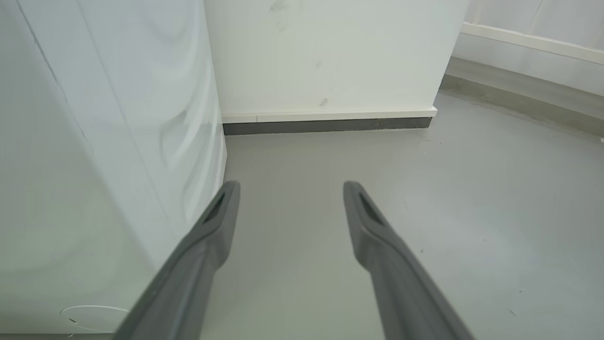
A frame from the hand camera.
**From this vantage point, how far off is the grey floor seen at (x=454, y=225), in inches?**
24.5 in.

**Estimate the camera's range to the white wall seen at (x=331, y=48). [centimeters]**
73.1 cm.

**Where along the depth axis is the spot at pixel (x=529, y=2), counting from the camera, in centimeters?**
107.1 cm.

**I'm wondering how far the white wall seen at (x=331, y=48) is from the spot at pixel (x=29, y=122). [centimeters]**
70.1 cm.

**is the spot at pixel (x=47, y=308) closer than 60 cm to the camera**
Yes.

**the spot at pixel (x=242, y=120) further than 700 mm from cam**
Yes.

